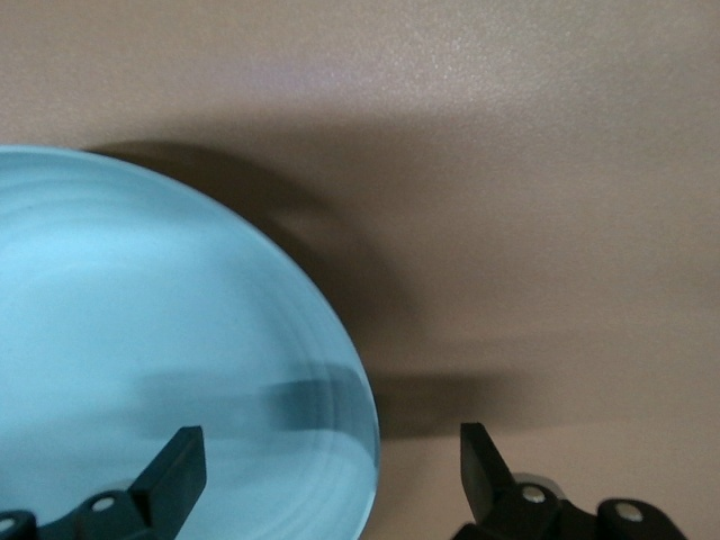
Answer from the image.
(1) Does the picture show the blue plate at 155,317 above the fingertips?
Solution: yes
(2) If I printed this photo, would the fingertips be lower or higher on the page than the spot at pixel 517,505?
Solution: higher
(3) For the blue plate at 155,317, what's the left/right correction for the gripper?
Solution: 0.065 meters left
